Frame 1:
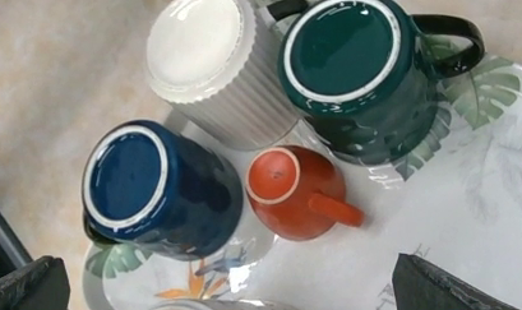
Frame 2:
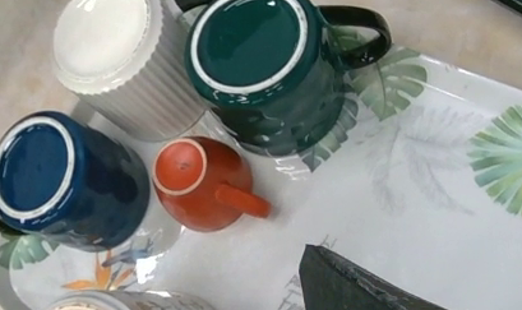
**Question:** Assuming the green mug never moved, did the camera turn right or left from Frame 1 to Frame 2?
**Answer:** right

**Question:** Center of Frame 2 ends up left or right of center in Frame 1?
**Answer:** right

